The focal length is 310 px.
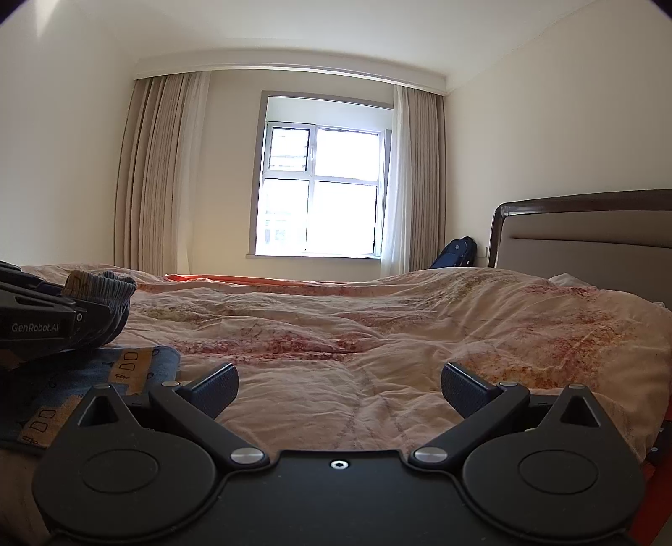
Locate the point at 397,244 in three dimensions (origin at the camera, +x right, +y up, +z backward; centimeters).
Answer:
(53.5, 42.0, -289.7)

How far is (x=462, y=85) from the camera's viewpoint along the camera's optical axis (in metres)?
2.384

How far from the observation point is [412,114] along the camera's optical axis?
2.746 meters

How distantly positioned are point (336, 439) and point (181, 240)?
2.723m

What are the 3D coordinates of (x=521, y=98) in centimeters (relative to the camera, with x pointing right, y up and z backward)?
(128.6, 135.6, -165.1)

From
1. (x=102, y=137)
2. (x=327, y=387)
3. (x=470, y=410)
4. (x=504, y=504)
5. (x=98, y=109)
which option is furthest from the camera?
(x=102, y=137)

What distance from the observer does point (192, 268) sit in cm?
263.8

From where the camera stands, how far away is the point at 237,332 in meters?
0.419

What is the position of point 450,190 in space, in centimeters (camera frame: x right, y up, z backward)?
(106.3, 96.0, -280.3)

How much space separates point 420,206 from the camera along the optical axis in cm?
286.6

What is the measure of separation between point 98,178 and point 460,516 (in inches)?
117.10

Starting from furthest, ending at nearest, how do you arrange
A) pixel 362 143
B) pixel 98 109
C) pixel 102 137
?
1. pixel 362 143
2. pixel 102 137
3. pixel 98 109

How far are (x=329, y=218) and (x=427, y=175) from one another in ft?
4.090

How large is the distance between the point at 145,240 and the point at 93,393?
2903mm

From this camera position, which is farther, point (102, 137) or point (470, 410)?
point (102, 137)

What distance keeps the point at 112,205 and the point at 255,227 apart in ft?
4.670

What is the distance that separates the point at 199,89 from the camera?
2.323 meters

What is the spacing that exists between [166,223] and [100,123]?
1147 mm

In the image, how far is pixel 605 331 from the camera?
0.281m

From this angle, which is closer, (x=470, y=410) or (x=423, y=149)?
(x=470, y=410)

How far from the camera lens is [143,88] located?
2.158 m

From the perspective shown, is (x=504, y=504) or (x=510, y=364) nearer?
(x=504, y=504)

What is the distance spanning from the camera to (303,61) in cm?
233.3
